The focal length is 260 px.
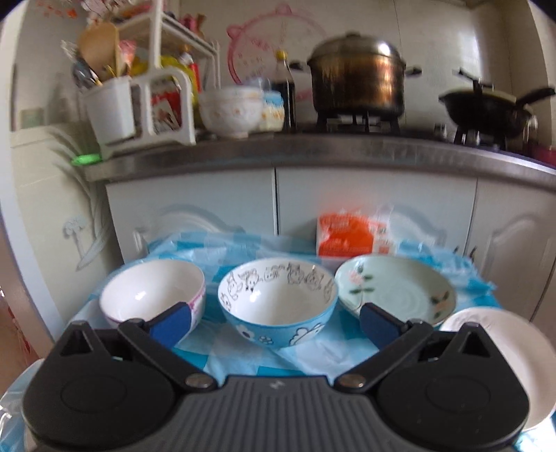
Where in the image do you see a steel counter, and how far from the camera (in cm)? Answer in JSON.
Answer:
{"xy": [313, 153], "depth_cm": 39.6}

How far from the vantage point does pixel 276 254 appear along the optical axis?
0.422 m

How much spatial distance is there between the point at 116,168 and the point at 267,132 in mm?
323

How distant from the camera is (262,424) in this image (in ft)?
0.138

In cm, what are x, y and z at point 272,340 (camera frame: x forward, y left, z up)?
(21.2, 0.4, -8.4)

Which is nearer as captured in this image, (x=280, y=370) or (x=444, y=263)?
(x=280, y=370)

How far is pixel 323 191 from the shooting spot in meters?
0.441

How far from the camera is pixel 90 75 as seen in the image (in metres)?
0.303

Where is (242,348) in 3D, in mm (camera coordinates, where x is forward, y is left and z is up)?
(254, 36, -111)

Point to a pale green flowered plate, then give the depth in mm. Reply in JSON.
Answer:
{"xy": [396, 290], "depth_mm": 330}

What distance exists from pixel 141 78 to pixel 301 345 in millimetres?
529

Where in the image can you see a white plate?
(526, 354)

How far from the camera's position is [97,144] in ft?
1.681

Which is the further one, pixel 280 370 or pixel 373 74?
pixel 373 74

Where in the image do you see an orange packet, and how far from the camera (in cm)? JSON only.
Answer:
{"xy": [351, 236], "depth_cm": 38.1}

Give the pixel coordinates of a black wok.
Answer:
(487, 108)

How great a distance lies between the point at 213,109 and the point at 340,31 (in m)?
0.702

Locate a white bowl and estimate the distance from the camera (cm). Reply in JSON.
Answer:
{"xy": [231, 111], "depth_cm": 39.8}

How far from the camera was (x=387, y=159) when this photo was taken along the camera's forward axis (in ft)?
1.248

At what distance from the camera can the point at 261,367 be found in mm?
232

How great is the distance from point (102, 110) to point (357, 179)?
1.625ft

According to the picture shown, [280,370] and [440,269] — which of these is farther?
[440,269]

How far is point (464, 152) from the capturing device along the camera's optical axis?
0.348m
